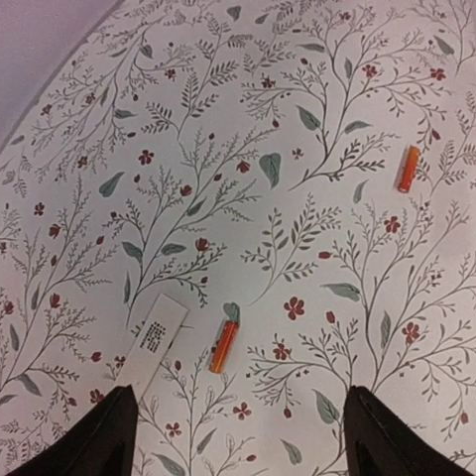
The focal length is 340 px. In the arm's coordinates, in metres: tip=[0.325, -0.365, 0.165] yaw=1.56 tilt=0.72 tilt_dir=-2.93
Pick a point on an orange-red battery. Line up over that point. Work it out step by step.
Orange-red battery: at (227, 337)
Where the gripper would land: (280, 356)
Gap right in the picture ≈ -0.040 m
Gap up in the picture ≈ 0.015 m
Picture right, in the arm's axes = (cos(yaw), sin(yaw)) = (cos(1.56), sin(1.56)) = (0.011, 1.000)
Picture up, in the arm's axes = (-sin(yaw), cos(yaw)) = (-1.000, 0.011)
Move = gap right * picture right + gap up * picture up = -0.040 * (0.011, 1.000) + 0.015 * (-1.000, 0.011) = (-0.015, -0.040) m
Target = tip + move = (0.325, -0.365) + (-0.015, -0.040) = (0.310, -0.405) m
Length of the move = sqrt((-0.015)^2 + (-0.040)^2) = 0.043 m
Lined up before the move (within 0.02 m)? 0.043 >= 0.02, so no
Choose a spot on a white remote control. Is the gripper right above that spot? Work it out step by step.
White remote control: at (166, 317)
Where the gripper would land: (280, 356)
Gap right in the picture ≈ -0.093 m
Gap up in the picture ≈ 0.029 m
Picture right, in the arm's axes = (cos(yaw), sin(yaw)) = (cos(1.56), sin(1.56)) = (0.011, 1.000)
Picture up, in the arm's axes = (-sin(yaw), cos(yaw)) = (-1.000, 0.011)
Move = gap right * picture right + gap up * picture up = -0.093 * (0.011, 1.000) + 0.029 * (-1.000, 0.011) = (-0.030, -0.093) m
Target = tip + move = (0.325, -0.365) + (-0.030, -0.093) = (0.295, -0.458) m
Length of the move = sqrt((-0.030)^2 + (-0.093)^2) = 0.098 m
Lined up (within 0.02 m)? 0.098 >= 0.02, so no
